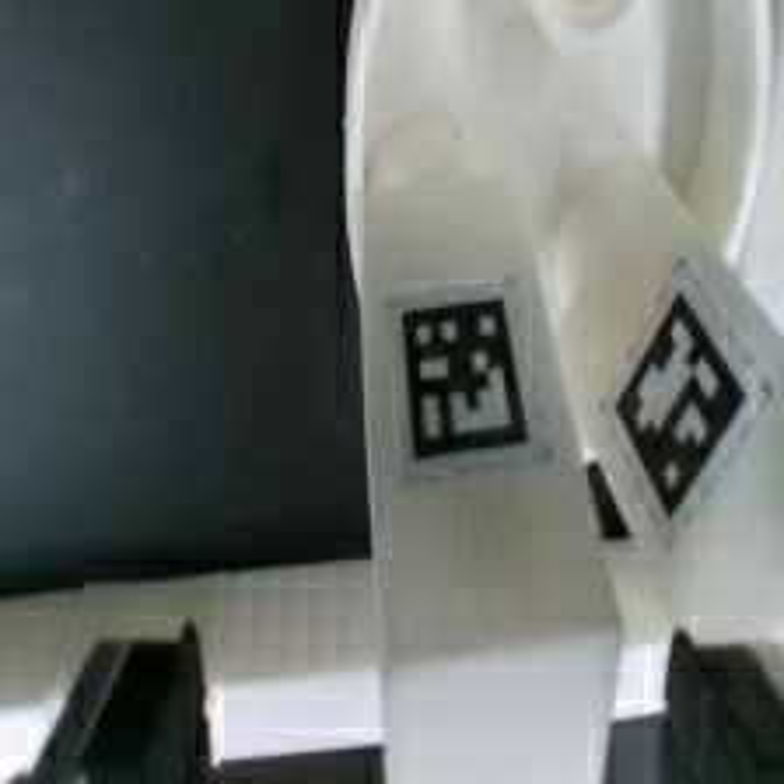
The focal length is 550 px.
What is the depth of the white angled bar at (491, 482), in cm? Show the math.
Physical size ≈ 3.5 cm
Opposite edges: (372, 490), (581, 477)
Apparent size = √((581 - 372)² + (490 - 477)²) = 209 px
Depth = focal length × physical size / apparent size = 550 × 3.5 / 209 = 9.2 cm
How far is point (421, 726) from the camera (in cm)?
8.5
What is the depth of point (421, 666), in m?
0.08
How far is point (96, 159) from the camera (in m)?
0.15
